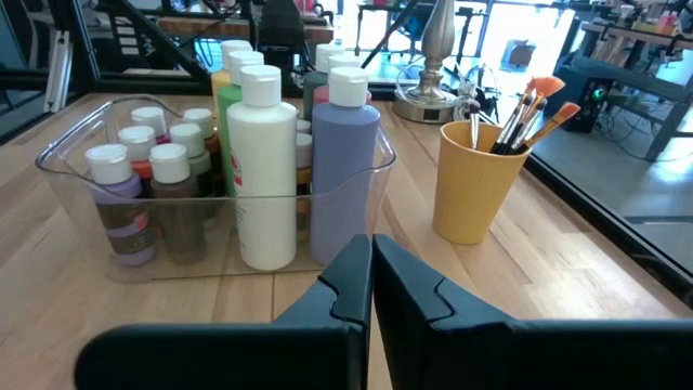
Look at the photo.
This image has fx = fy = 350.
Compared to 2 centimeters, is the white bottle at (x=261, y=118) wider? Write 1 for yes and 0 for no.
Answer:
1
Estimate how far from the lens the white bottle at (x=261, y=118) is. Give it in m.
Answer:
0.229 meters.
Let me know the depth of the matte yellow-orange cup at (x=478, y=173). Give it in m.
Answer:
0.302 meters.
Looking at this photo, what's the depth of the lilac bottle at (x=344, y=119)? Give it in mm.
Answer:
242 millimeters.
